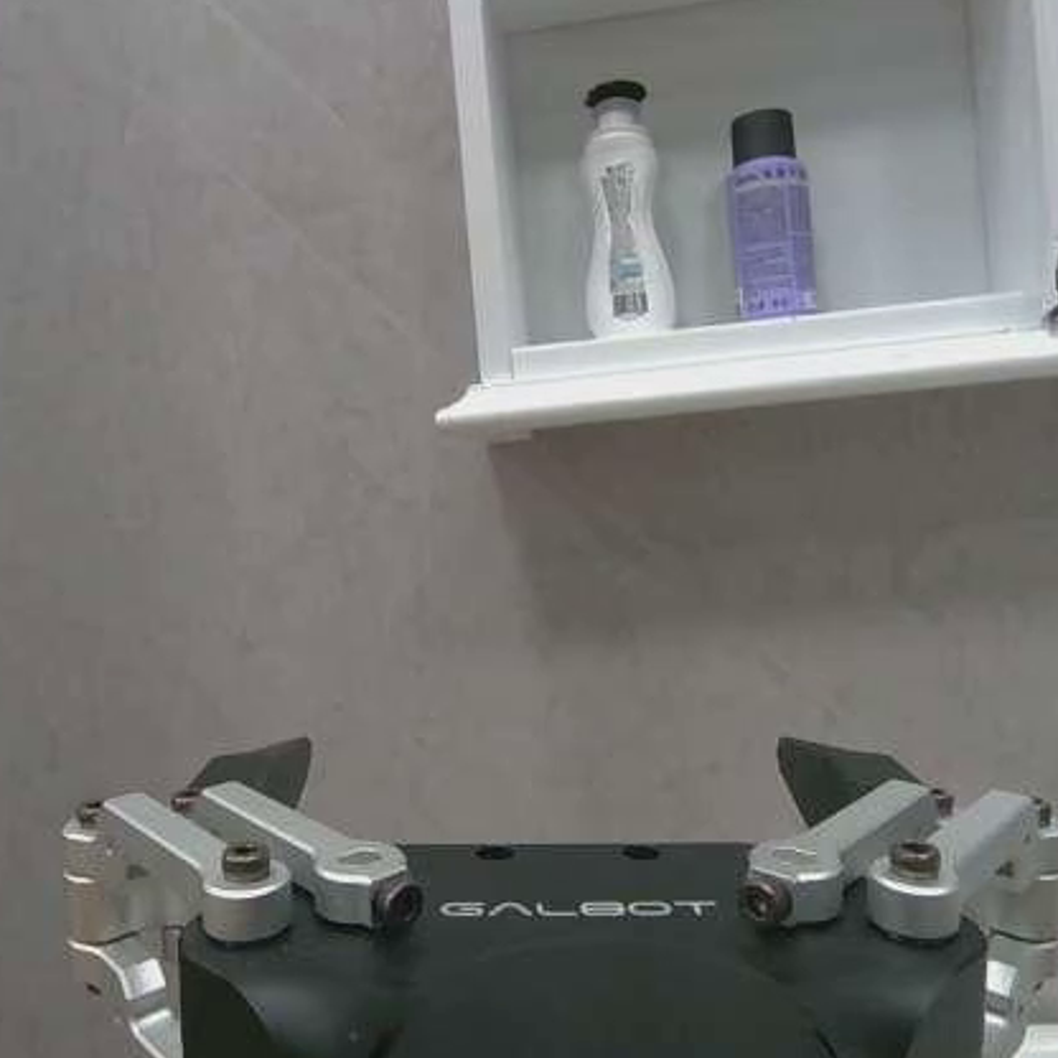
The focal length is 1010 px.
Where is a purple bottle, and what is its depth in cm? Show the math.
Pixel: (771, 214)
Edges: (732, 216), (810, 210)
Size in the image = sqrt((810 - 732)^2 + (216 - 210)^2) = 78 px
Actual size ≈ 4.2 cm
Depth = focal length * actual size / size in the image = 1010 * 4.2 / 78 = 54.4 cm
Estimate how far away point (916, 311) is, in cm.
48.5
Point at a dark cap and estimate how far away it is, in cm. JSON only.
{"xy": [764, 133], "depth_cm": 54.3}
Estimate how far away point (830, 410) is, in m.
0.59
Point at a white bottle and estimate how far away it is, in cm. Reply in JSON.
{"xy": [629, 283], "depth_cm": 55.0}
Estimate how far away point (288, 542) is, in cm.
66.4
